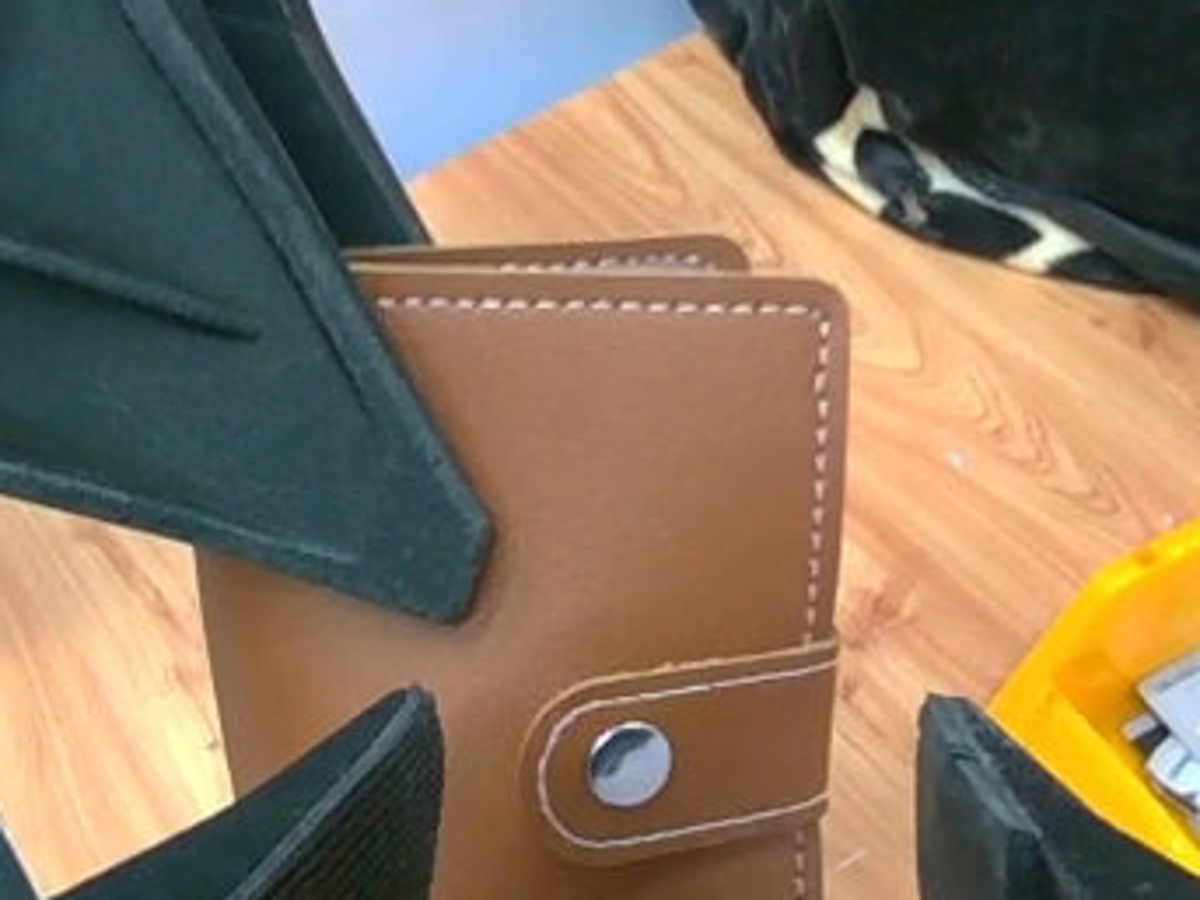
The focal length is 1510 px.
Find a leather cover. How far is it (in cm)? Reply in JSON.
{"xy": [624, 362], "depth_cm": 16.0}
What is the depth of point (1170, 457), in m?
0.574
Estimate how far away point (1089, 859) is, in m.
0.101
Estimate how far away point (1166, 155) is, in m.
0.569
